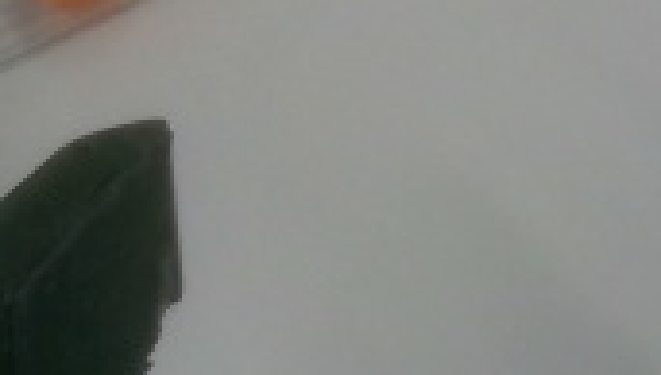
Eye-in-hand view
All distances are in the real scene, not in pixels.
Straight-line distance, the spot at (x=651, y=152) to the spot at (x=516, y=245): 5cm.
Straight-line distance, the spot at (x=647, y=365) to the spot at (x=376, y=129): 10cm.
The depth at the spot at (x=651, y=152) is 24cm.
